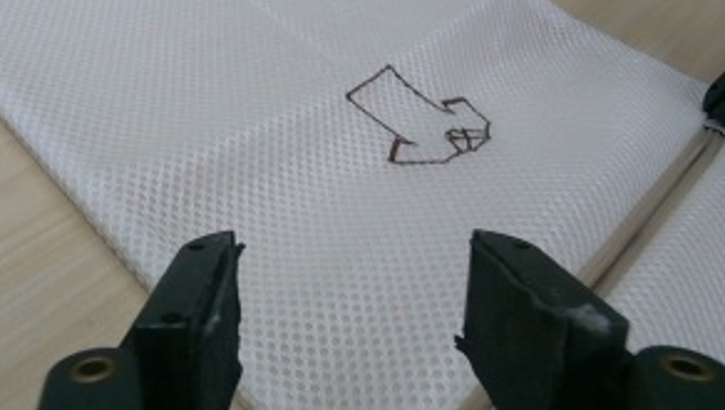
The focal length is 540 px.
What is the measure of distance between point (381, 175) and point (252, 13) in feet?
0.405

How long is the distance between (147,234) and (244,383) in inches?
2.53

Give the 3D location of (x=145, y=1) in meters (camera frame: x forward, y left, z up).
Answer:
(0.270, 0.112, 0.104)

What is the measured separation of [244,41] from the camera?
0.268m

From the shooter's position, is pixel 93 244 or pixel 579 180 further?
pixel 579 180

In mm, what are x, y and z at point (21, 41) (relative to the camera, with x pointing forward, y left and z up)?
(230, 154, 74)

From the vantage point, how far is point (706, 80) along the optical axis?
1.100 ft

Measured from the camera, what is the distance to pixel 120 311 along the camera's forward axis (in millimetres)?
163

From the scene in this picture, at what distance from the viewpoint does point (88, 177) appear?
191mm

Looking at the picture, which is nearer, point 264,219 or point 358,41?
point 264,219

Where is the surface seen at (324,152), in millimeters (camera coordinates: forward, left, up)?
(229, 17, 22)

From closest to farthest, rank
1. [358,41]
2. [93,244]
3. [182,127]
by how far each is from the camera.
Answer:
[93,244]
[182,127]
[358,41]

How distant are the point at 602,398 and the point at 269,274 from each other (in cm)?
12.7

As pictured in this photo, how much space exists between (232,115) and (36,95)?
3.19 inches

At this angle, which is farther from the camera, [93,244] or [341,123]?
[341,123]

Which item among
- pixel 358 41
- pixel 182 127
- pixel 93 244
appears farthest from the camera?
pixel 358 41

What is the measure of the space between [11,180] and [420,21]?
0.227 m

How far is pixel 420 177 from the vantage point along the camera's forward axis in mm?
232

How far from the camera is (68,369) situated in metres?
0.062

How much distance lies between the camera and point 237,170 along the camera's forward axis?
21.2cm

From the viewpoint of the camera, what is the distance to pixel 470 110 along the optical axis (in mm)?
273

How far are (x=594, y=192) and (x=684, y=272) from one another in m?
0.048

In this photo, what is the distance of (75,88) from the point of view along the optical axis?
220mm
